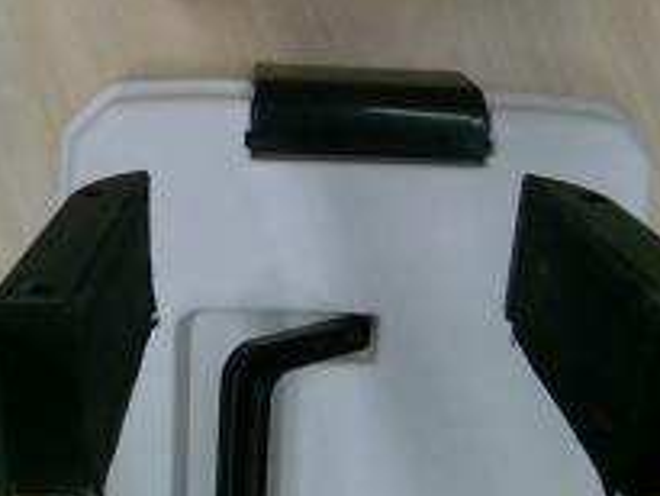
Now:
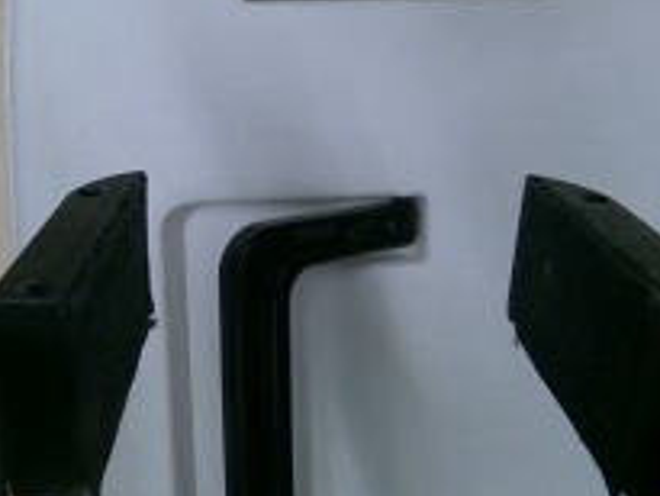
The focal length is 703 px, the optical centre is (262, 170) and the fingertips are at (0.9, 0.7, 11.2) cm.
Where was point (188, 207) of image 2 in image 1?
[196, 312]
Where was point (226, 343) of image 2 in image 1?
[223, 428]
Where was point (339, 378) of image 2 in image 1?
[307, 452]
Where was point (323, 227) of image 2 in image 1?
[301, 340]
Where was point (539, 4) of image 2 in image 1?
[476, 176]
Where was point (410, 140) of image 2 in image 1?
[371, 273]
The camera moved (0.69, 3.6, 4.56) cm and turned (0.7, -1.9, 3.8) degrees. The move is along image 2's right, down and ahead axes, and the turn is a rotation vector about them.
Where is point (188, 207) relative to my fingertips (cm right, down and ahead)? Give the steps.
Same point in image 1: (196, 312)
Lens distortion: small
Corrected for the turn = (196, 312) rotated by (-0.7, 1.9, -3.8) degrees = (229, 324)
Disparity in y = 324 - 207 = 117 px
Pixels from centre = 324 - 170 = 154 px
Depth = (focal length * move down - pixels from centre * move ahead) / disparity = (703 * 3.6 - 154 * 4.56) / 117 = (2530.8 - 702.24) / 117 = 1828.56 / 117 = 15.6 cm
Right of the camera = (x - centre x) * depth / focal length = (188 - 262) * 15.6 / 703 = -1.6 cm
Down from the camera = (y - centre y) * depth / focal length = (207 - 170) * 15.6 / 703 = 0.8 cm
From the fingertips = (right, down, depth) - fingertips = (-1.6, 0.8, 15.6) - (0.9, 0.7, 11.2) = (-2.5, 0.1, 4.4) cm
Between the fingers? no
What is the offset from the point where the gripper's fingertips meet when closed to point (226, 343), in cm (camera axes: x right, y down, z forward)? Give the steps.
Same point in image 1: (223, 428)
Lens distortion: small
Corrected for the turn = (223, 428) rotated by (-0.7, 1.9, -3.8) degrees = (264, 439)
Disparity in y = 439 - 343 = 96 px
Pixels from centre = 439 - 170 = 269 px
Depth = (focal length * move down - pixels from centre * move ahead) / disparity = (703 * 3.6 - 269 * 4.56) / 96 = (2530.8 - 1226.64) / 96 = 1304.16 / 96 = 13.6 cm
Right of the camera = (x - centre x) * depth / focal length = (226 - 262) * 13.6 / 703 = -0.7 cm
Down from the camera = (y - centre y) * depth / focal length = (343 - 170) * 13.6 / 703 = 3.3 cm
From the fingertips = (right, down, depth) - fingertips = (-0.7, 3.3, 13.6) - (0.9, 0.7, 11.2) = (-1.6, 2.6, 2.4) cm
Between the fingers? no
